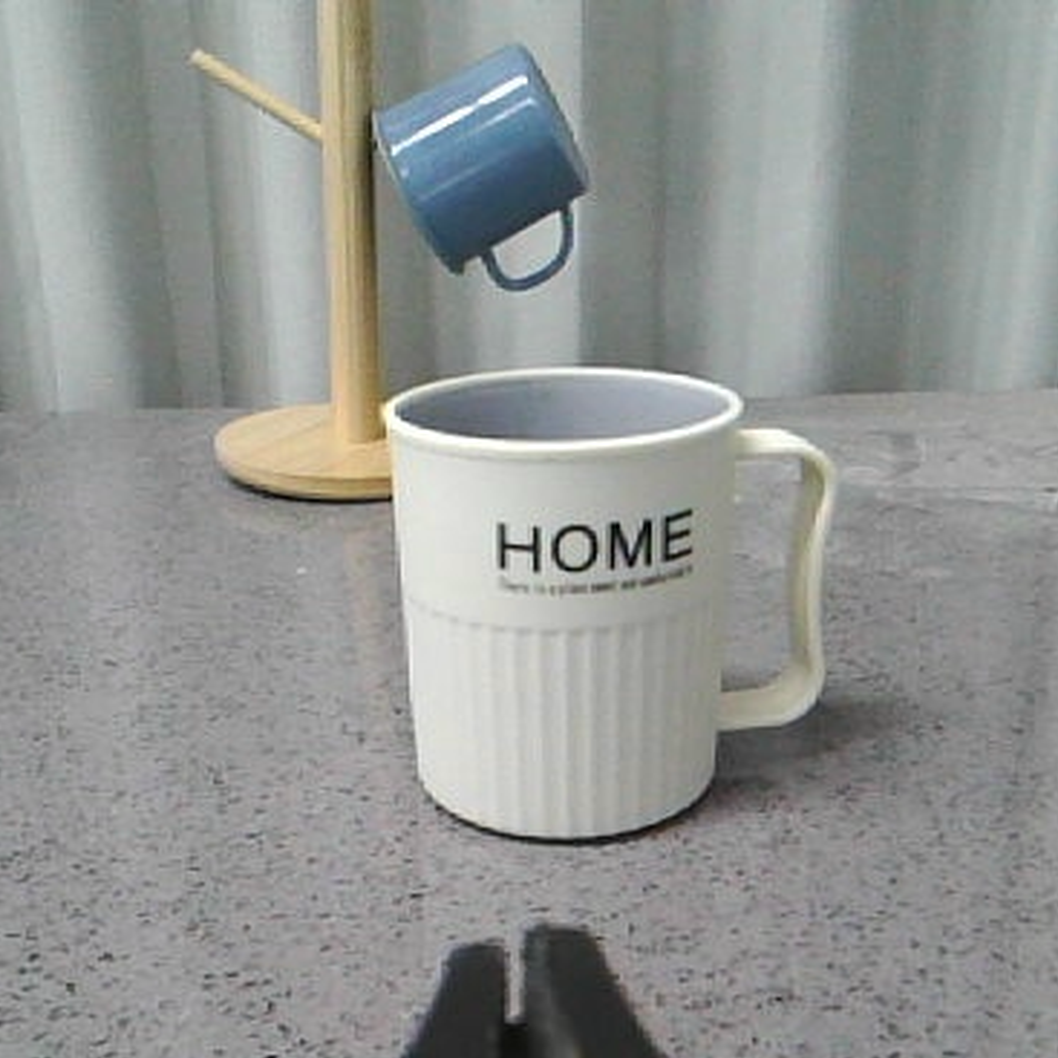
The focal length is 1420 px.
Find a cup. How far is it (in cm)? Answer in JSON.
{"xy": [566, 606], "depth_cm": 30.6}
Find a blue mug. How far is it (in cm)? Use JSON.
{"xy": [477, 168], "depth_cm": 56.9}
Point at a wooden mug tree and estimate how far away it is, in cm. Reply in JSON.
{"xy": [347, 263], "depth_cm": 60.9}
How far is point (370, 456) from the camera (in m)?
0.618
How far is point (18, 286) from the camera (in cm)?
75.3
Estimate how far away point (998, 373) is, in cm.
78.7
